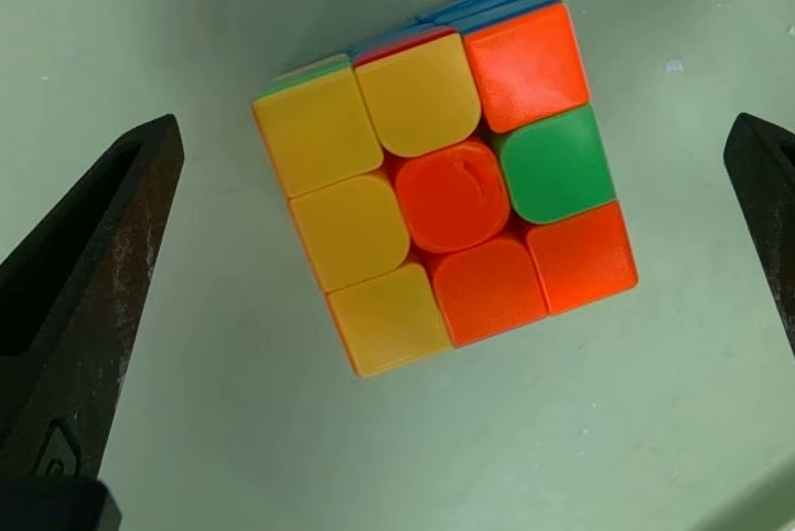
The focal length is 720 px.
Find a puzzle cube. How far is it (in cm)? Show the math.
Location: (430, 133)
Edge pixels: (297, 227), (596, 125)
Span in the image = √((596 − 297)² + (227 − 125)²) = 316 px
True span ≈ 5.5 cm
Distance = focal length × true span ÷ span in the image = 720 × 5.5 ÷ 316 = 12.5 cm
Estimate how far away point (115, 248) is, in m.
0.088
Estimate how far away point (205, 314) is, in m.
0.187
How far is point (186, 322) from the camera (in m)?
0.187
